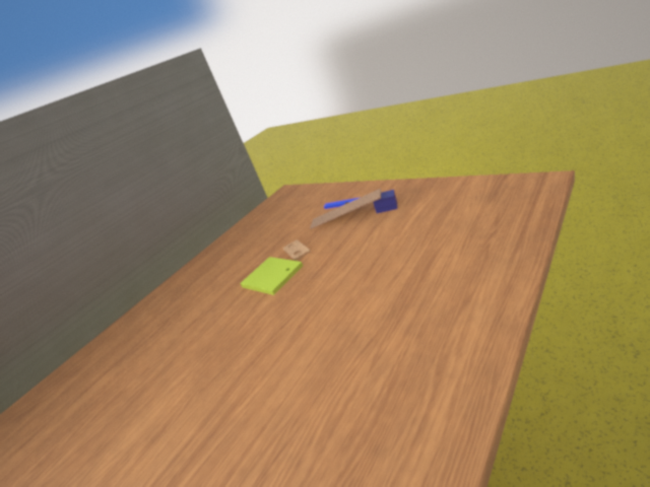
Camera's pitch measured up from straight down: 61 deg
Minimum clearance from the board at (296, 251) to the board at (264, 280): 1.2 cm
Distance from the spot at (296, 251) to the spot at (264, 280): 12.8 cm
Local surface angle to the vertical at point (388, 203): 1 deg
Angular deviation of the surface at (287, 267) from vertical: 88 deg
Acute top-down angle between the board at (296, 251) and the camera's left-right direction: 62 deg
